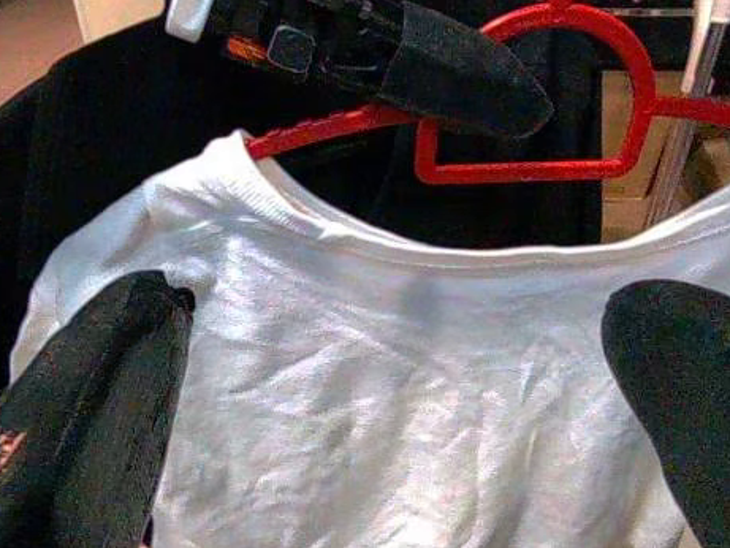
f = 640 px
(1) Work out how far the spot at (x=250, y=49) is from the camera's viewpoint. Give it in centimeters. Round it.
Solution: 16
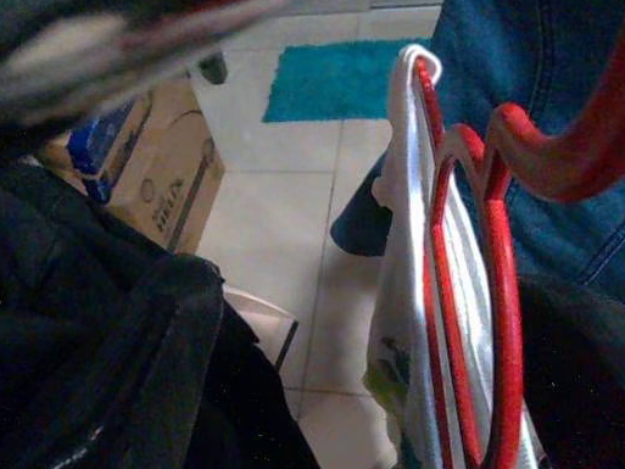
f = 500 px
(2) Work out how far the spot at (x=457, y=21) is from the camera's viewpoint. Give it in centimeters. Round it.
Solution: 34
